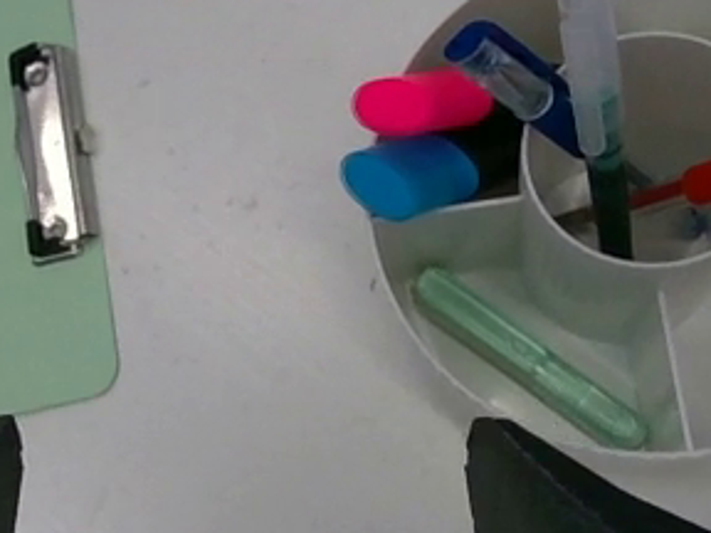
Euclidean distance the surface at x=292, y=479 to the surface at x=623, y=519: 263 millimeters
larger camera distance the surface at x=292, y=479 or the surface at x=623, y=519: the surface at x=292, y=479
the surface at x=285, y=230 depth: 381 millimeters
camera range to the surface at x=55, y=297: 387 millimeters
camera-to-surface at x=374, y=104 distance: 265 millimeters
the surface at x=28, y=371 distance from lens: 380 millimeters
sensor-to-surface at x=191, y=129 distance: 399 millimeters
the surface at x=55, y=297 → the surface at x=28, y=371 length: 32 millimeters
